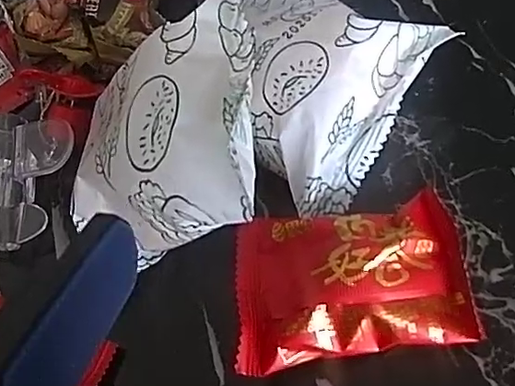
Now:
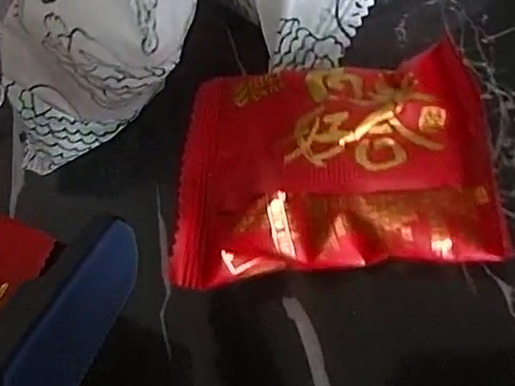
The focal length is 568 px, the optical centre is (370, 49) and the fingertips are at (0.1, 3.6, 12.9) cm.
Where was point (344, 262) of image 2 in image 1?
[365, 350]
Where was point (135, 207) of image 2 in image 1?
[190, 317]
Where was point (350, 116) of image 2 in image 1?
[370, 250]
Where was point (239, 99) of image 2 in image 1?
[276, 235]
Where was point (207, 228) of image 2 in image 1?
[260, 331]
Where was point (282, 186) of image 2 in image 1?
[322, 300]
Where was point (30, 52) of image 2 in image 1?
[107, 199]
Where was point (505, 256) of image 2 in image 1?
[480, 339]
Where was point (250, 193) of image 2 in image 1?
[296, 306]
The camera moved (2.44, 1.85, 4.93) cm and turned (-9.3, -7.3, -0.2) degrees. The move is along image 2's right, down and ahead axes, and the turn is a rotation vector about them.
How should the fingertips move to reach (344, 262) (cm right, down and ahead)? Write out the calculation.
Same point in image 1: (365, 350)
Lens distortion: large, but it has little effect on this depth
Without the rotation = (365, 350) rotated by (9.3, 7.3, 0.2) degrees = (435, 242)
Disparity in x = 435 - 344 = 91 px
Pixels from centre = 435 - 370 = 65 px
Depth = (focal length · move right - pixels from centre · move ahead) / disparity = (568 · 2.44 - 65 · 4.93) / 91 = (1385.92 - 320.45) / 91 = 1065.47 / 91 = 11.7 cm
Right of the camera ≈ -0.6 cm
Down from the camera ≈ 4.6 cm
From the fingertips = (right, down, depth) - fingertips = (-0.6, 4.6, 11.7) - (0.1, 3.6, 12.9) = (-0.7, 1.0, -1.2) cm
Would the fingertips close on that exact spot? yes
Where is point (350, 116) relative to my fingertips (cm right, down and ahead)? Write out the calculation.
Same point in image 1: (370, 250)
Lens distortion: small
Without the rotation = (370, 250) rotated by (9.3, 7.3, 0.2) degrees = (441, 152)
Disparity in x = 441 - 350 = 91 px
Pixels from centre = 441 - 370 = 71 px
Depth = (focal length · move right - pixels from centre · move ahead) / disparity = (568 · 2.44 - 71 · 4.93) / 91 = (1385.92 - 350.03) / 91 = 1035.89 / 91 = 11.4 cm
Right of the camera = (x - centre x) · depth / focal length = (350 - 370) · 11.4 / 568 = -0.4 cm
Down from the camera = (y - centre y) · depth / focal length = (116 - 49) · 11.4 / 568 = 1.3 cm
From the fingertips = (right, down, depth) - fingertips = (-0.4, 1.3, 11.4) - (0.1, 3.6, 12.9) = (-0.5, -2.3, -1.5) cm
Would the fingertips close on that exact spot? no
